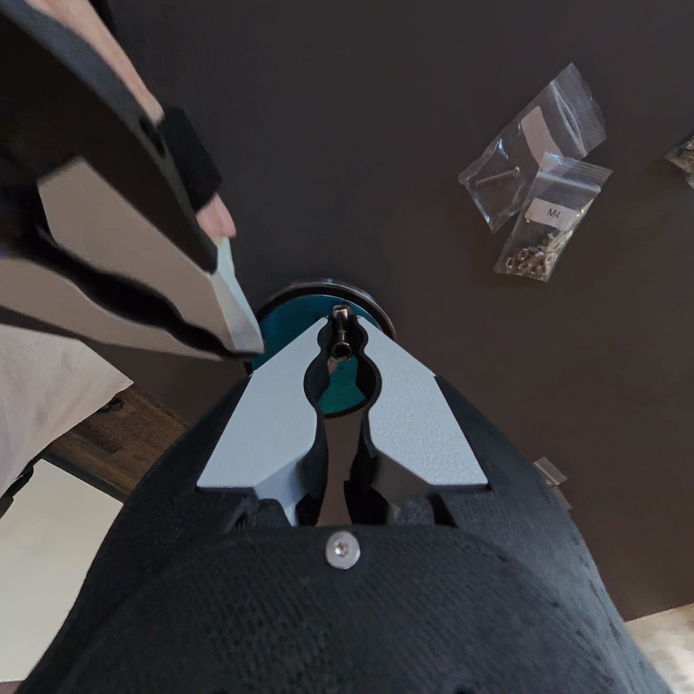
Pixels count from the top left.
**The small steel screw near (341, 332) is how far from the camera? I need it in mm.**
About 130 millimetres from the camera.

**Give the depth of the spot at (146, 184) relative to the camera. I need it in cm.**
Looks like 7.1 centimetres.

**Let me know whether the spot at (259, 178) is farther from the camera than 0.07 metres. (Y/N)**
Y

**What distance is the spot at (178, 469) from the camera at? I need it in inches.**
The camera is 2.7 inches from the spot at (178, 469).

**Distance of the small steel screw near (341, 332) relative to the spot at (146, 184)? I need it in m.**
It's about 0.082 metres.

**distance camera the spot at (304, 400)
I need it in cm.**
It's about 8.6 centimetres away.

